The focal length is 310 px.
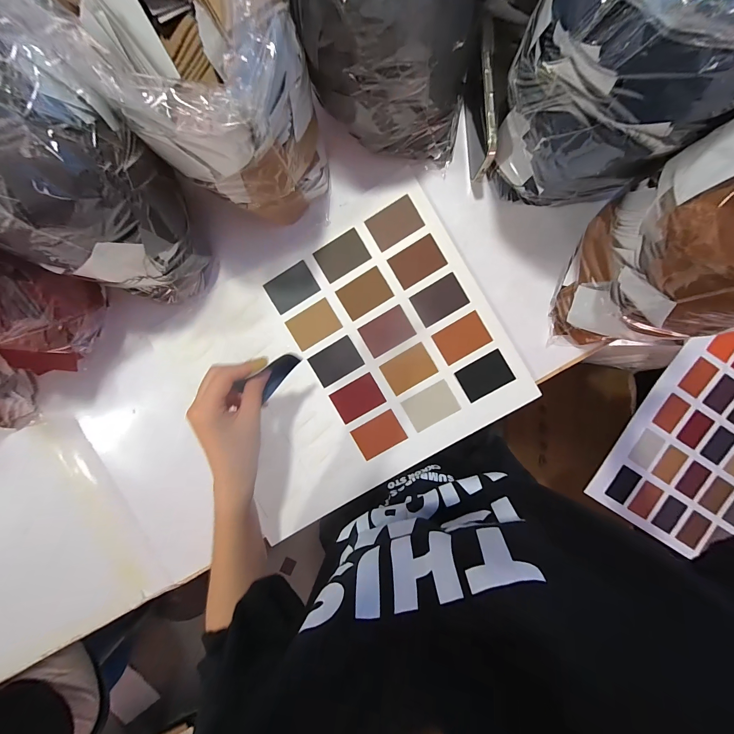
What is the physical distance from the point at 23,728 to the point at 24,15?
114.6cm

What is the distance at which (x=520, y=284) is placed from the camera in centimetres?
42.3

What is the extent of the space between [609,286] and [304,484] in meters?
0.447

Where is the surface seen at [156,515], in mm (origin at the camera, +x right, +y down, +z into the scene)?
(-322, 227, 479)

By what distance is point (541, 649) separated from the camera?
0.285 m

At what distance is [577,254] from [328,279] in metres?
0.312

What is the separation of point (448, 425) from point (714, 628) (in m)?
0.270

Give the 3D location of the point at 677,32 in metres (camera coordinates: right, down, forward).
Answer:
(0.187, -0.202, 0.188)

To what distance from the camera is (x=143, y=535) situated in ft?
1.601

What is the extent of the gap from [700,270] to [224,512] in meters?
0.464

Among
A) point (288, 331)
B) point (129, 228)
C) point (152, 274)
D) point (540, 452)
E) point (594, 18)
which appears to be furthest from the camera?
point (540, 452)

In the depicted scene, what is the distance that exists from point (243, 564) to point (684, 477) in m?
0.812

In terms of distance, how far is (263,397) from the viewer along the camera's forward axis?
32.9cm

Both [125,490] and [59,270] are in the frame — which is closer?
[59,270]

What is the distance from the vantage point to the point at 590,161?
297mm

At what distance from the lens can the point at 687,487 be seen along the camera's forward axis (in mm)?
619

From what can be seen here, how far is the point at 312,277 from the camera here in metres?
0.434

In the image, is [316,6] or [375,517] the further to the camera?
[375,517]

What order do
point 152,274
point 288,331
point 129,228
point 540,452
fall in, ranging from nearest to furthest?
1. point 129,228
2. point 152,274
3. point 288,331
4. point 540,452

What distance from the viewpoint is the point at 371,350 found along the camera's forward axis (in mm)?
435

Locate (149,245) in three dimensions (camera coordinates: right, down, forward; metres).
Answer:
(-0.225, -0.126, 0.324)

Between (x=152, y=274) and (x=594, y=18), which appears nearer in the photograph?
(x=594, y=18)

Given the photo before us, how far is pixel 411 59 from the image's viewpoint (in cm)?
28.8
